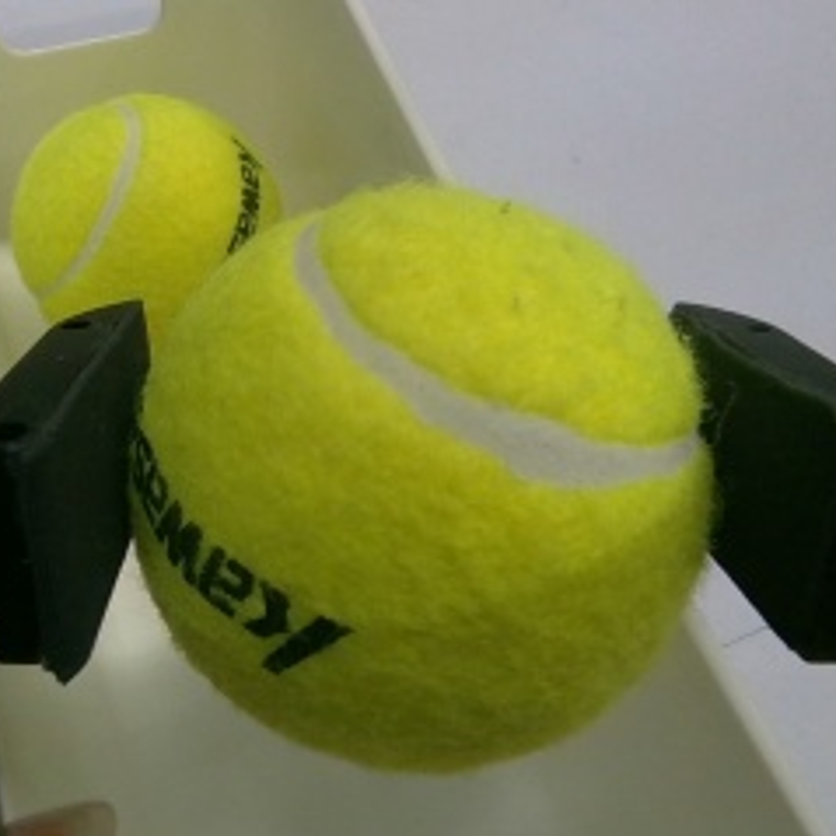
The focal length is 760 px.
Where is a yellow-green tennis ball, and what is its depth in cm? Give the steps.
Location: (148, 190)
Edge pixels: (40, 300), (216, 119)
Size in the image = √((216 − 40)² + (300 − 119)²) = 252 px
Actual size ≈ 5.7 cm
Depth = focal length × actual size ÷ size in the image = 760 × 5.7 ÷ 252 = 17.2 cm
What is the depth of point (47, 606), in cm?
7.8
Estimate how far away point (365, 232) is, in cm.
7.8
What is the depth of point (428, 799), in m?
0.182
